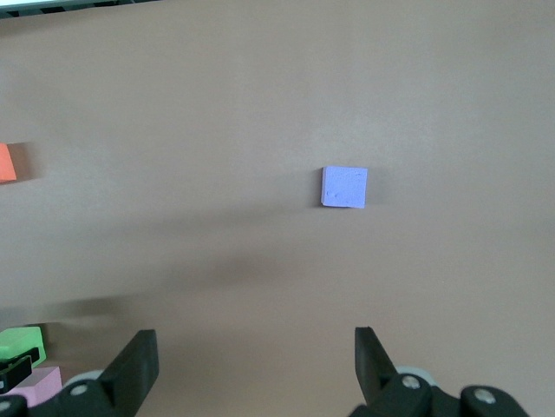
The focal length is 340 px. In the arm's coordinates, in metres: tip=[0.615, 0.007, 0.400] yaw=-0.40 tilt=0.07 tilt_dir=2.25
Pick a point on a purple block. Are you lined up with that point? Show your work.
Purple block: at (344, 187)
Spot straight below the gripper: (286, 225)
Error right in the image ≈ 0.089 m
Error up in the image ≈ 0.065 m
Image right, in the arm's axes = (cos(yaw), sin(yaw)) = (cos(-0.40), sin(-0.40)) = (0.921, -0.389)
Image up, in the arm's axes = (-sin(yaw), cos(yaw)) = (0.389, 0.921)
Move = error right × image right + error up × image up = 0.089 × (0.921, -0.389) + 0.065 × (0.389, 0.921) = (0.107, 0.025) m
Target = tip + move = (0.615, 0.007) + (0.107, 0.025) = (0.722, 0.032) m
Length of the move = √(0.107² + 0.025²) = 0.110 m
Lined up (within 0.02 m)? 0.110 ≥ 0.02, so no
